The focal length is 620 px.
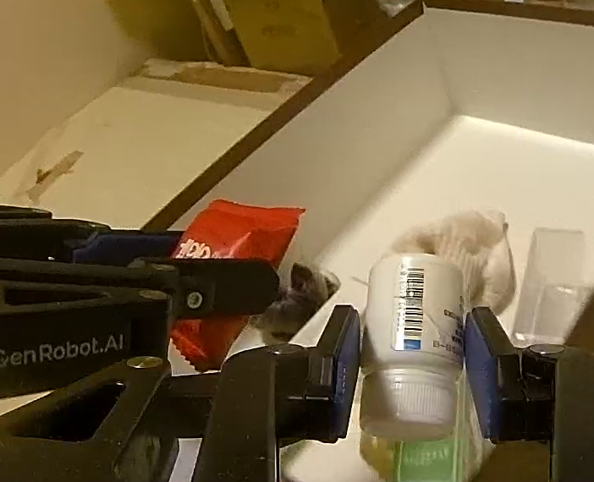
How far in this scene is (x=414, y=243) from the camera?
0.362 m

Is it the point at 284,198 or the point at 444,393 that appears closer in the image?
the point at 444,393

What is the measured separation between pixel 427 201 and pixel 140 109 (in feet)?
3.833

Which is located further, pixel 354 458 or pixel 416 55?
pixel 416 55

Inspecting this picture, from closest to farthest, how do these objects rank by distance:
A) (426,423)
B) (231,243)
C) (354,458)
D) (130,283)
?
(426,423)
(130,283)
(231,243)
(354,458)

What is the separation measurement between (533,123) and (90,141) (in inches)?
48.49

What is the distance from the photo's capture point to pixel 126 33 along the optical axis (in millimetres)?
1632

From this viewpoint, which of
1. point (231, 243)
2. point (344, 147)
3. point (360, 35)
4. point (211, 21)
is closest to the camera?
point (231, 243)

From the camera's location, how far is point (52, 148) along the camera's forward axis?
155.2 cm

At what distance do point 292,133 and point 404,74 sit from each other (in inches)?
4.60

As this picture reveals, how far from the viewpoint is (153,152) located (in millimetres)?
1315

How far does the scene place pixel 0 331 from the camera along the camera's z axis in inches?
4.64

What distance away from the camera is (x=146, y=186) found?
1222 mm

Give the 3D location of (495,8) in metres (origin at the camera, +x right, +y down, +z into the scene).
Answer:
(0.141, -0.169, 0.419)

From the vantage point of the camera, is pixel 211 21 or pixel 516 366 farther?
pixel 211 21

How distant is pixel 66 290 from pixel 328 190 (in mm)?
330

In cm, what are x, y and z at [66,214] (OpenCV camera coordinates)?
(-49.0, -4.5, 127.3)

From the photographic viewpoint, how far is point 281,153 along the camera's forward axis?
16.42 inches

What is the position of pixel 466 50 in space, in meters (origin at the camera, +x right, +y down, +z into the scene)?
(0.131, -0.149, 0.465)

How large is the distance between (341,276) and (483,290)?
0.371 ft

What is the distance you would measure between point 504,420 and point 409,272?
5.4 cm

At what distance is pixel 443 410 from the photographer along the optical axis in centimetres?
13.2

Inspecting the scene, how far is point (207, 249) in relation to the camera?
0.707 ft
